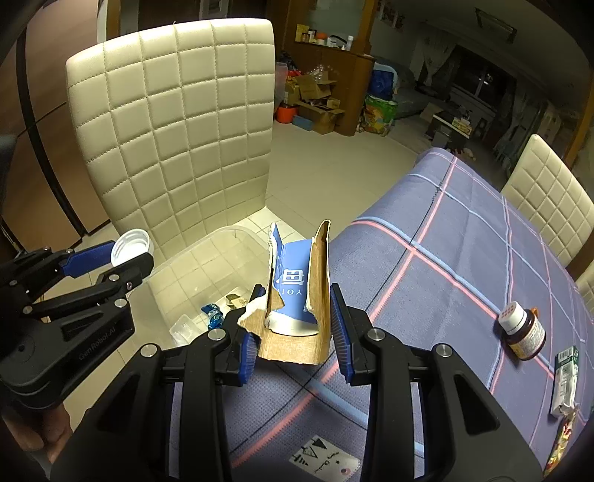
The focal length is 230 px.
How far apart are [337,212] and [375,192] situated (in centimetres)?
42.2

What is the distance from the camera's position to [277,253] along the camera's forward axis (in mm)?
127

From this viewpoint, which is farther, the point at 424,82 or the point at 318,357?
the point at 424,82

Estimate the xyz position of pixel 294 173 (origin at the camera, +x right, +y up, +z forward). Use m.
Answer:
(-0.014, 0.460, 1.587)

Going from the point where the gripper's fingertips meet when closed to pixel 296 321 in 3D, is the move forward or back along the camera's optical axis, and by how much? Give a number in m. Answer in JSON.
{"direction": "back", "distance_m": 0.026}

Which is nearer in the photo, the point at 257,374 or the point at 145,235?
the point at 257,374

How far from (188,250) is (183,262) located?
0.90 inches

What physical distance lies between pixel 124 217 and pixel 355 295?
40.7cm

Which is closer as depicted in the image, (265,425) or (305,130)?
(265,425)

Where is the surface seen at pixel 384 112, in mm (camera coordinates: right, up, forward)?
(962, 1377, 2111)

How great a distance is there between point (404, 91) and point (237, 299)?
4.390 m

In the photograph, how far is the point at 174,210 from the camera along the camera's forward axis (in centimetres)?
43.2

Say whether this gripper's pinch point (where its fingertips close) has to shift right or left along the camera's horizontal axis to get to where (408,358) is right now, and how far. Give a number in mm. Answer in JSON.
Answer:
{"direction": "right", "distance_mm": 39}

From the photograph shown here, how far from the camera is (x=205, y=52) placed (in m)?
0.270

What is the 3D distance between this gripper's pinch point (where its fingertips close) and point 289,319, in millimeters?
26

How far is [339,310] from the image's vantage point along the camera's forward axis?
0.093m

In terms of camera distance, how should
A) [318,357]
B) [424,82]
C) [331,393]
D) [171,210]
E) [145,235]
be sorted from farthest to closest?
[424,82] → [171,210] → [145,235] → [331,393] → [318,357]

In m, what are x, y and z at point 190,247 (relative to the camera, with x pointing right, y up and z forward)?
(-0.175, -0.016, 0.351)

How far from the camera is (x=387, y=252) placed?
21.1cm

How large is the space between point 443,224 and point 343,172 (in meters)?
1.509

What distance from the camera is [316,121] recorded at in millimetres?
2004

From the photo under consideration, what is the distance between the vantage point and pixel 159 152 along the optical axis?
33.0cm

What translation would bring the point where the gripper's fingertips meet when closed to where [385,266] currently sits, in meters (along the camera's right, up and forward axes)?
(0.081, 0.011, 0.071)

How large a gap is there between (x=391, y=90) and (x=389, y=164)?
1.029 meters

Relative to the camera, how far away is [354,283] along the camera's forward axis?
0.605 ft

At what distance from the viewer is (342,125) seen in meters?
2.069

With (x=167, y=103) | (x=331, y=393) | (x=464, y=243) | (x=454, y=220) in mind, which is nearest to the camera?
(x=331, y=393)
